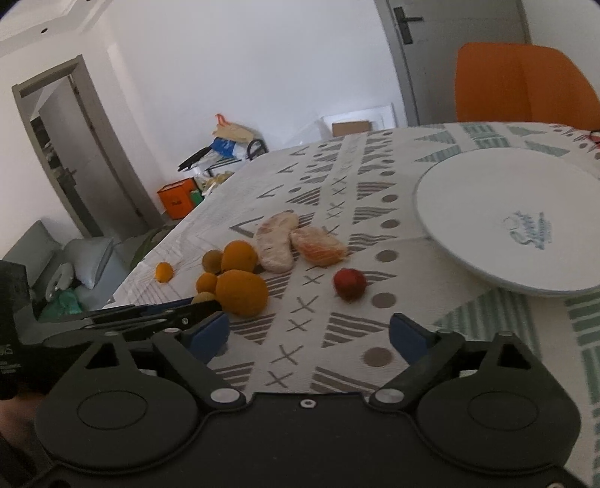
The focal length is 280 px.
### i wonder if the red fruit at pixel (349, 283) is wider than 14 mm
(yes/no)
Yes.

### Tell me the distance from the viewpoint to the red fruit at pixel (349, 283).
20 cm.

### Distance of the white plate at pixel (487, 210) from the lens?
22 cm.

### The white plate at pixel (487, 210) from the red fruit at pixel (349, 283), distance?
15 cm.

